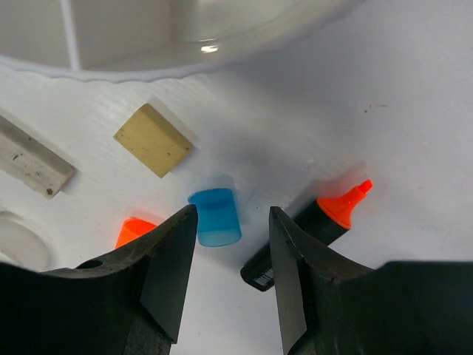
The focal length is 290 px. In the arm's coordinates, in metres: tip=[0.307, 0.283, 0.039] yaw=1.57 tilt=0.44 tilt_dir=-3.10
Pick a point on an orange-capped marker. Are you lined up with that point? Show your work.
Orange-capped marker: pixel (135, 227)
Spot straight below the gripper: (234, 192)
Gap right in the image ≈ -0.060 m
Gap up in the image ≈ -0.022 m
Image right, in the arm's axes = (cos(yaw), sin(yaw)) = (cos(1.57), sin(1.57)) = (0.001, 1.000)
Image up, in the arm's axes = (-sin(yaw), cos(yaw)) = (-1.000, 0.001)
Move = gap right · image right + gap up · image up = -0.060 · (0.001, 1.000) + (-0.022) · (-1.000, 0.001) = (0.022, -0.060) m
New position = tip + move = (0.307, 0.283) + (0.022, -0.060) = (0.329, 0.223) m
Length of the move = √(0.022² + (-0.060)²) = 0.064 m
Lined up (within 0.02 m)? 0.064 ≥ 0.02, so no
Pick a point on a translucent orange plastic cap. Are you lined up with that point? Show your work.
Translucent orange plastic cap: pixel (337, 207)
Spot straight below the gripper: (234, 192)
Gap right in the image ≈ 0.058 m
Gap up in the image ≈ -0.005 m
Image right, in the arm's axes = (cos(yaw), sin(yaw)) = (cos(1.57), sin(1.57)) = (0.001, 1.000)
Image up, in the arm's axes = (-sin(yaw), cos(yaw)) = (-1.000, 0.001)
Move = gap right · image right + gap up · image up = 0.058 · (0.001, 1.000) + (-0.005) · (-1.000, 0.001) = (0.005, 0.058) m
New position = tip + move = (0.307, 0.283) + (0.005, 0.058) = (0.312, 0.341) m
Length of the move = √(0.005² + 0.058²) = 0.058 m
Lined up (within 0.02 m)? 0.058 ≥ 0.02, so no
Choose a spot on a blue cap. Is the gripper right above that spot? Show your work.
Blue cap: pixel (219, 229)
Spot straight below the gripper: (234, 192)
Gap right in the image ≈ -0.009 m
Gap up in the image ≈ -0.019 m
Image right, in the arm's axes = (cos(yaw), sin(yaw)) = (cos(1.57), sin(1.57)) = (0.001, 1.000)
Image up, in the arm's axes = (-sin(yaw), cos(yaw)) = (-1.000, 0.001)
Move = gap right · image right + gap up · image up = -0.009 · (0.001, 1.000) + (-0.019) · (-1.000, 0.001) = (0.019, -0.009) m
New position = tip + move = (0.307, 0.283) + (0.019, -0.009) = (0.326, 0.274) m
Length of the move = √(0.019² + (-0.009)²) = 0.021 m
Lined up (within 0.02 m)? 0.021 ≥ 0.02, so no
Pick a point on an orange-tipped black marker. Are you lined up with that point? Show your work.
Orange-tipped black marker: pixel (326, 220)
Spot straight below the gripper: (234, 192)
Gap right in the image ≈ 0.052 m
Gap up in the image ≈ -0.011 m
Image right, in the arm's axes = (cos(yaw), sin(yaw)) = (cos(1.57), sin(1.57)) = (0.001, 1.000)
Image up, in the arm's axes = (-sin(yaw), cos(yaw)) = (-1.000, 0.001)
Move = gap right · image right + gap up · image up = 0.052 · (0.001, 1.000) + (-0.011) · (-1.000, 0.001) = (0.011, 0.052) m
New position = tip + move = (0.307, 0.283) + (0.011, 0.052) = (0.318, 0.335) m
Length of the move = √(0.011² + 0.052²) = 0.053 m
Lined up (within 0.02 m)? 0.053 ≥ 0.02, so no
